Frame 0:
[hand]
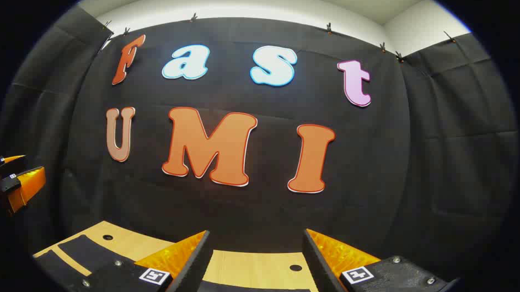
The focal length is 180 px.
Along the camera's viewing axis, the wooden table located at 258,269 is 551 mm out.
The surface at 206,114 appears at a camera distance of 656 mm.
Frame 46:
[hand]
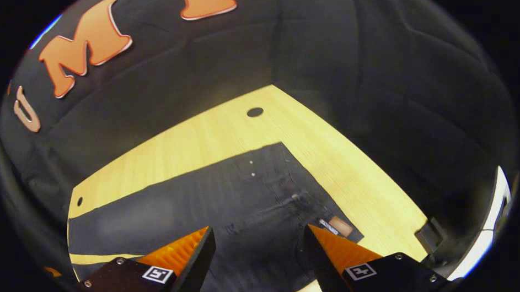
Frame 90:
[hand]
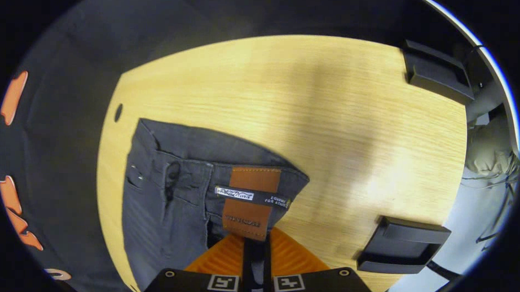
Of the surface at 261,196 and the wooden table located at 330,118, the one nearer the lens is the surface at 261,196.
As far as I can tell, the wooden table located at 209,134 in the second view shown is 552 mm from the camera.
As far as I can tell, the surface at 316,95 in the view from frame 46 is 721 mm from the camera.
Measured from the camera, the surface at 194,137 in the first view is 642 mm away.
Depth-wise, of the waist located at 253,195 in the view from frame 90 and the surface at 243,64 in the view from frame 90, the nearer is the waist located at 253,195 in the view from frame 90.
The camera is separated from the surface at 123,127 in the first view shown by 650 mm.
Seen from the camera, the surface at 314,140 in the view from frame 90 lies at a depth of 160 mm.
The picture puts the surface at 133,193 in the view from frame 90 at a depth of 252 mm.
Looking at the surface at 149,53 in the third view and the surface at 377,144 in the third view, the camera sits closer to the surface at 377,144 in the third view.
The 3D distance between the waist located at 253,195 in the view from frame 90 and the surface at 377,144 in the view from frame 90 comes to 121 mm.
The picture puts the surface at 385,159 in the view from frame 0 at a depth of 702 mm.
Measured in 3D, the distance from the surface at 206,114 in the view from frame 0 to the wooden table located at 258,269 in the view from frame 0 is 748 mm.
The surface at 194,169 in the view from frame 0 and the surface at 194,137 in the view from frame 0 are 138 mm apart.
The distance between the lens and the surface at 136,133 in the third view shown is 276 mm.
